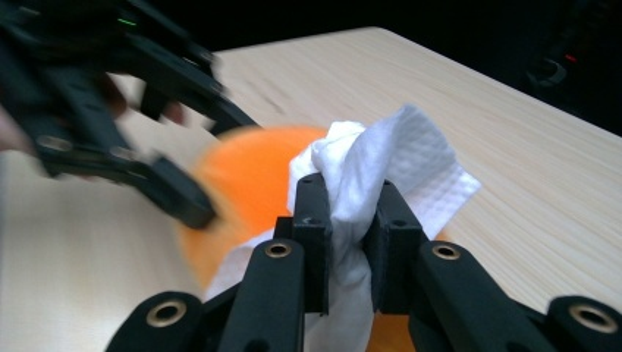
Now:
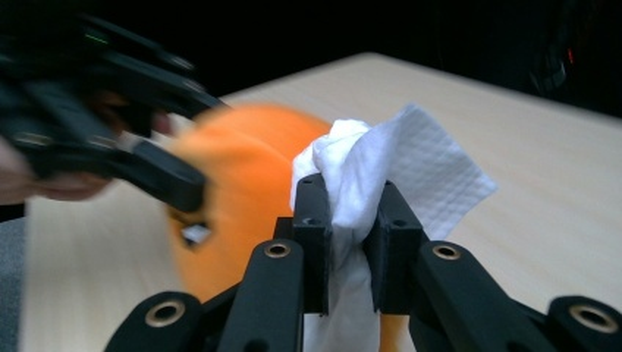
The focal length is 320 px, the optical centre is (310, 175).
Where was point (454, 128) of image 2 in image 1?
[459, 117]
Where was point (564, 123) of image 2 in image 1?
[566, 127]
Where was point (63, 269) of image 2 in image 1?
[43, 217]
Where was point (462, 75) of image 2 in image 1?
[463, 62]
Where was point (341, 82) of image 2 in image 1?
[348, 53]
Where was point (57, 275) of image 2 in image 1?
[37, 222]
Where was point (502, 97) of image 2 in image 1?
[509, 92]
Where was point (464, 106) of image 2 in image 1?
[471, 96]
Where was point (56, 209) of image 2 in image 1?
hidden
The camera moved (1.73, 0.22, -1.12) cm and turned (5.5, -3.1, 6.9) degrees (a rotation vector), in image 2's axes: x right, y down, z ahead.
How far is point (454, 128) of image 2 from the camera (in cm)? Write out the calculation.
In image 1: (459, 117)
Lens distortion: small
With the camera's turn undone = (459, 117) rotated by (-5.5, 3.1, -6.9) degrees = (472, 128)
Parallax in x = 472 − 454 = 18 px
Pixels from centre = 472 − 310 = 162 px
Depth = (focal length × move right − pixels from centre × move ahead) / parallax = (320 × 1.73 − 162 × (-1.12)) / 18 = (553.6 − (-181.44)) / 18 = 735.04 / 18 = 40.8 cm
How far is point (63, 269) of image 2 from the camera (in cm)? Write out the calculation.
In image 1: (43, 217)
Lens distortion: small
With the camera's turn undone = (43, 217) rotated by (-5.5, 3.1, -6.9) degrees = (74, 277)
Parallax in x = 74 − 63 = 11 px
Pixels from centre = 74 − 310 = -236 px
Depth = (focal length × move right − pixels from centre × move ahead) / parallax = (320 × 1.73 − (-236) × (-1.12)) / 11 = (553.6 − 264.32) / 11 = 289.28 / 11 = 26.3 cm
